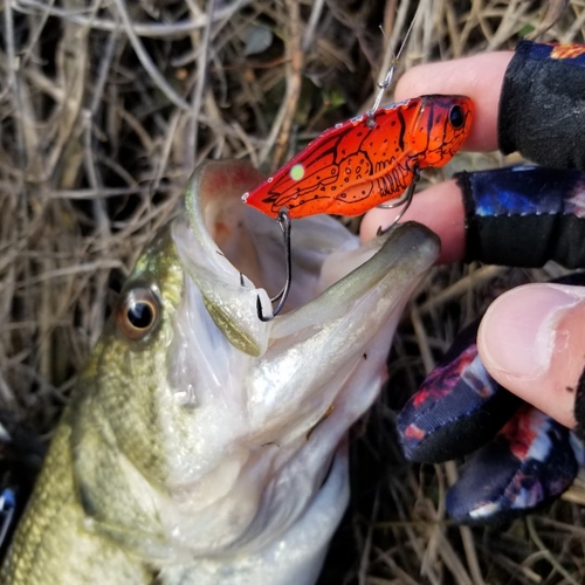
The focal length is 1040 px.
From the image, estimate how long the orange lure near (x=366, y=158) really is. Use cm. Roughly is fine. Maybe 5 centimeters.
Is the orange lure near (x=366, y=158)'s width under 0.9 centimeters? Answer yes or no. No
How far into the scene is the treble hook near (x=289, y=269), counting from the camera, in cm? Roughly is fine. Maybe 23 centimeters.
What's the length of the vector from the orange lure near (x=366, y=158) to the treble hook near (x=289, y=269), in cm? Roughly is fine. Around 3 centimeters.
